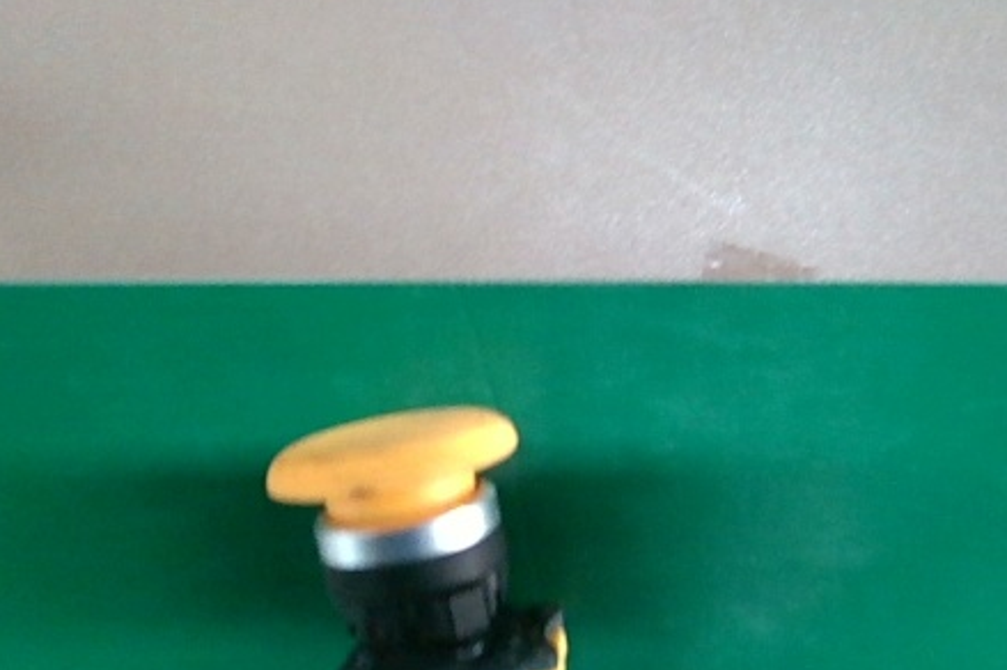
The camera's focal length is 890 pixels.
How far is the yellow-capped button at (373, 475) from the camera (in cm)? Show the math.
True span: about 4.0 cm
Opposite edges: (270, 496), (518, 447)
Apparent span = sqrt((518 - 270)^2 + (496 - 447)^2) = 253 px
Depth = focal length * true span / apparent span = 890 * 4.0 / 253 = 14.1 cm
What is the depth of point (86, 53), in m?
0.22
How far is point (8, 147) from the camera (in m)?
0.22
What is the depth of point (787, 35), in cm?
21.8
